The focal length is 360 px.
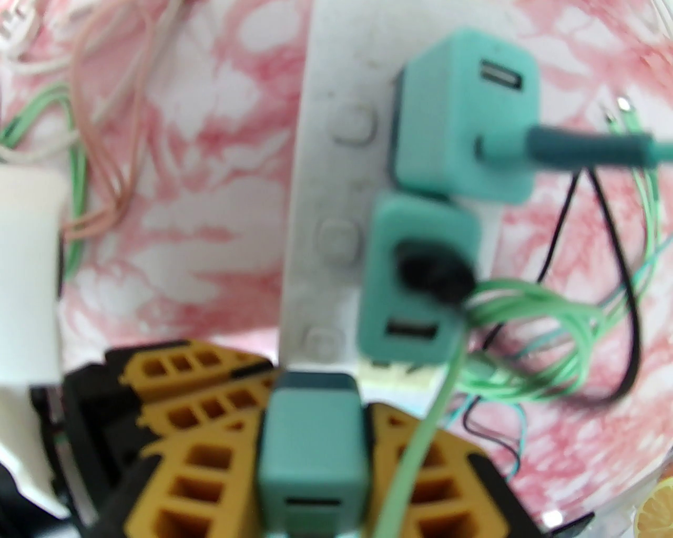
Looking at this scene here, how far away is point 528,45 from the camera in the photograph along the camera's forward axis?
118 millimetres

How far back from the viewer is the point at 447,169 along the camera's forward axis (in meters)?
0.066

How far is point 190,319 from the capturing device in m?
0.172

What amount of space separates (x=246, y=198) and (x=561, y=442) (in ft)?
0.892

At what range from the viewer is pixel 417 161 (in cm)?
8.1

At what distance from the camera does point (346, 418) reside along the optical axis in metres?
0.079

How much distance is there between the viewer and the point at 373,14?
0.325ft

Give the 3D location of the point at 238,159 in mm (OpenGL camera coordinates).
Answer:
(-33, 42, -148)

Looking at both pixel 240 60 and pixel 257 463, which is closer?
pixel 257 463

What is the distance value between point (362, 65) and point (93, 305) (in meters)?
0.191

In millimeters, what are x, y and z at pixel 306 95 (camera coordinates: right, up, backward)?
(-3, 54, -110)

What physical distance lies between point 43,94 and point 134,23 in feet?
0.251

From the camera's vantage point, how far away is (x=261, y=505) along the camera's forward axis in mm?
64

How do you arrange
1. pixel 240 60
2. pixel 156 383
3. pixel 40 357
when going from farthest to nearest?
pixel 240 60 → pixel 156 383 → pixel 40 357

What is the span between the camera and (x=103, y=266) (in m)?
0.170

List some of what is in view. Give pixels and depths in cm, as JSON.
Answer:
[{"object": "teal cube plug", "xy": [313, 447], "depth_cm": 7.0}, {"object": "white power strip", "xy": [325, 158], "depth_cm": 11.5}]

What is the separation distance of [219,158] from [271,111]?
3.1 cm

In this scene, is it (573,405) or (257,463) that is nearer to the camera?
(257,463)
